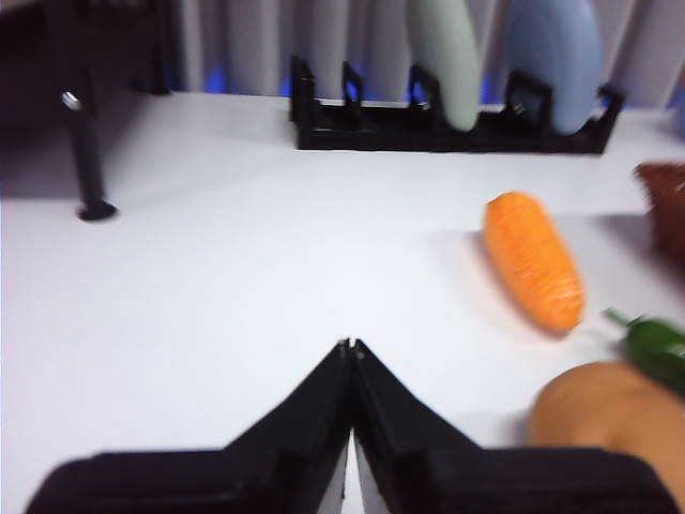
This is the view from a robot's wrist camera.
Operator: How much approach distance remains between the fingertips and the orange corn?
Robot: Approx. 7.5 inches.
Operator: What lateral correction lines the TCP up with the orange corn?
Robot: Right 4.7 inches.
